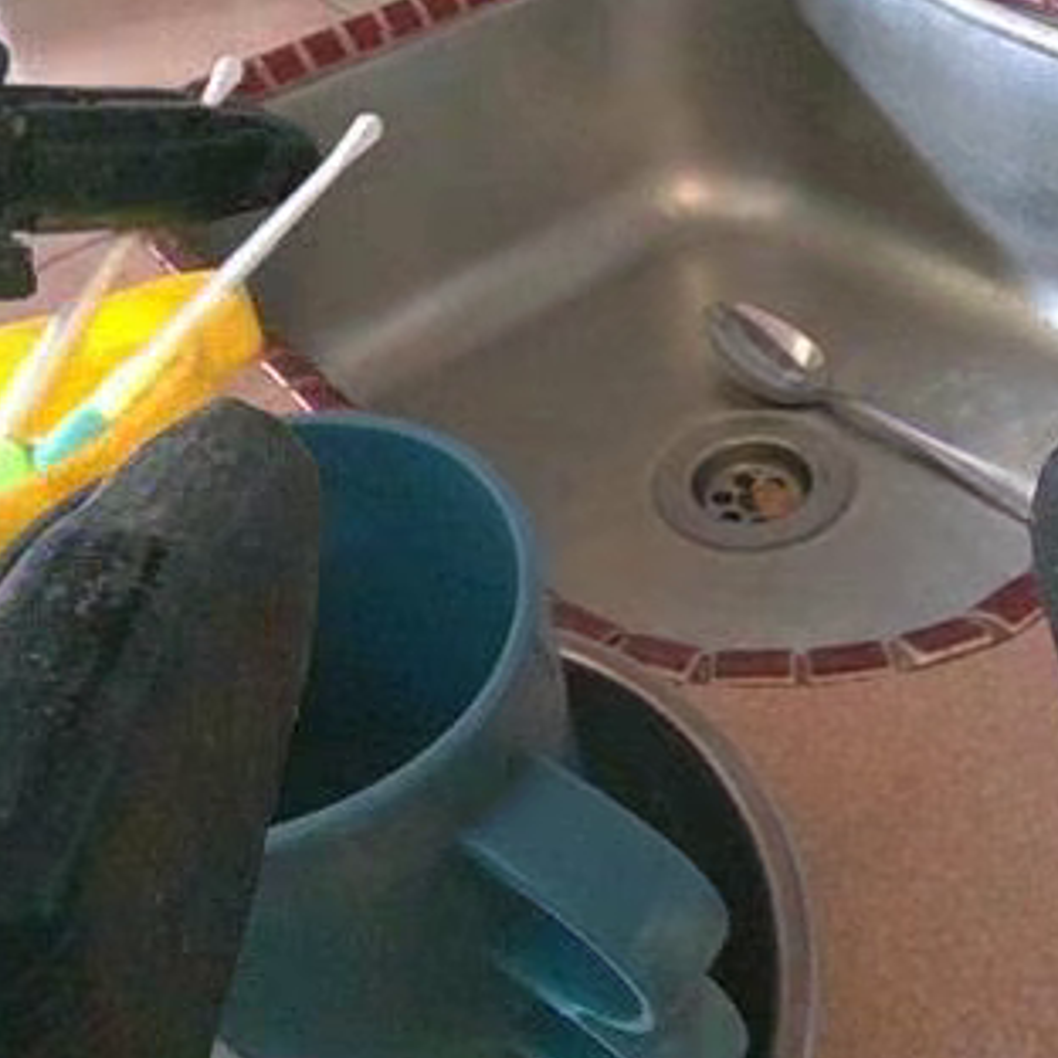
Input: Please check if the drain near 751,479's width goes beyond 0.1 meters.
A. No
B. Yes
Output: A. No
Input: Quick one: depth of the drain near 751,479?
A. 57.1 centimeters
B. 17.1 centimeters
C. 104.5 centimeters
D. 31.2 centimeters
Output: A. 57.1 centimeters
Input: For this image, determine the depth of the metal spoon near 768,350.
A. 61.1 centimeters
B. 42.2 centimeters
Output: A. 61.1 centimeters
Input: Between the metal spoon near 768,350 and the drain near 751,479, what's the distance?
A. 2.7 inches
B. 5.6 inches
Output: A. 2.7 inches
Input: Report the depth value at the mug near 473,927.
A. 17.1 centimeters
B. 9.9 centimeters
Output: A. 17.1 centimeters
